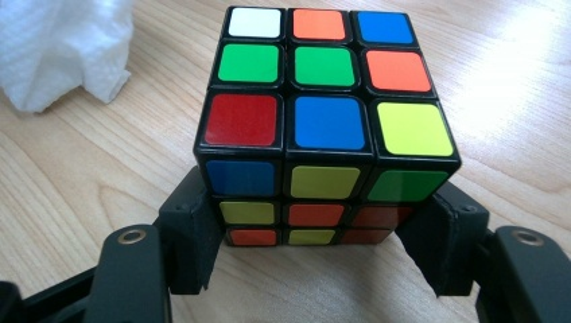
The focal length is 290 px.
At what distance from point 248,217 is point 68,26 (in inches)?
4.60

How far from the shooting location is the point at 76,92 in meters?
0.142

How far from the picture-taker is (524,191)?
0.124 metres

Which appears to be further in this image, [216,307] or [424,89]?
[216,307]

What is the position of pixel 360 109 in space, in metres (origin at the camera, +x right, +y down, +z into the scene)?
(0.016, -0.011, 0.062)

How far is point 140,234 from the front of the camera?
0.198 feet

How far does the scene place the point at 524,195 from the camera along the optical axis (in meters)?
0.123

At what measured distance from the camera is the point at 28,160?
0.120 meters

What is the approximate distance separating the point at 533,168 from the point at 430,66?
7.4 cm

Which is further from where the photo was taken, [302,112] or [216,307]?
[216,307]

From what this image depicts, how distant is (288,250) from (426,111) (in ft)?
0.221

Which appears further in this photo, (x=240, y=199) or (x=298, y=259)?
(x=298, y=259)

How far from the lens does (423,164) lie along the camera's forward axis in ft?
0.188

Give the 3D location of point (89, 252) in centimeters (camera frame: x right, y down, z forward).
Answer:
(-6.8, 3.2, 10.1)

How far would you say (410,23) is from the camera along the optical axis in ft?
0.253

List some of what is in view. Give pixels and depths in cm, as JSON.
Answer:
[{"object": "cube", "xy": [326, 101], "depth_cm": 6.3}]

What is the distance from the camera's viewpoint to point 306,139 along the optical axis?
5.7cm

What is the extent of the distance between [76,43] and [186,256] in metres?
0.116
